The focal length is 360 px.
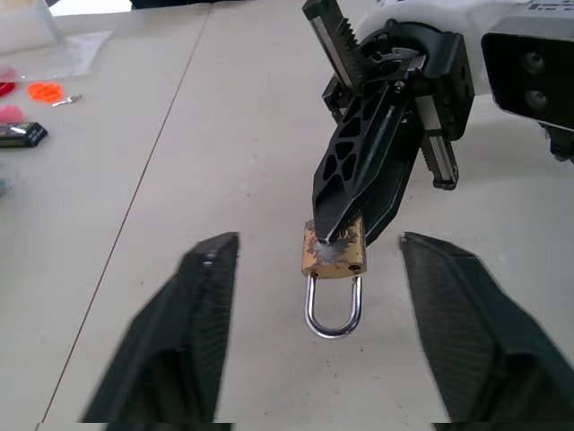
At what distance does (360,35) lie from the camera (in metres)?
0.173

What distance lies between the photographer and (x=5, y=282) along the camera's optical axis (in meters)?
0.250

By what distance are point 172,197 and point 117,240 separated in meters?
0.055

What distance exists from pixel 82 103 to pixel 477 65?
420 millimetres

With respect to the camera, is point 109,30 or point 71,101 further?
point 109,30

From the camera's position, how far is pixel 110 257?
26.1 centimetres

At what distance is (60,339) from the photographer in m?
0.220

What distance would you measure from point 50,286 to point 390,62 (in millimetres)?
258

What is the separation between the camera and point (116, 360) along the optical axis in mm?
63

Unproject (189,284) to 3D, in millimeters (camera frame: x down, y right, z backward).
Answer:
(14, -20, -72)

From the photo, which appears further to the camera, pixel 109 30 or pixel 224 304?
pixel 109 30

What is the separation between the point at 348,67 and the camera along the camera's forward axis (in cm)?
14.2

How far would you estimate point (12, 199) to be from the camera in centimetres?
30.7

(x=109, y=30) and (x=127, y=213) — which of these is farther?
(x=109, y=30)

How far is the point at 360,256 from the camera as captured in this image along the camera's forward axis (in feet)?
0.402

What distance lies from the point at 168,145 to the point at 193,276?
29.9cm

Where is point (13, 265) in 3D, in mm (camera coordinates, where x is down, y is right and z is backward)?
(36, -203, -260)

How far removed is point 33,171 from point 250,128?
0.211 m

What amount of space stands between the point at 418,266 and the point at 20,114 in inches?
18.01

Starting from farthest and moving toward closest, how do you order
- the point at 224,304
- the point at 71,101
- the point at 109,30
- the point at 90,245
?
the point at 109,30 → the point at 71,101 → the point at 90,245 → the point at 224,304

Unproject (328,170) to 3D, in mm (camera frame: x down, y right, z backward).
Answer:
(-18, 16, -139)

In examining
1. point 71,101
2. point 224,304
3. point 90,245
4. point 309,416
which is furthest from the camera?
point 71,101

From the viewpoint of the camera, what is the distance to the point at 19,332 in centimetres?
22.4
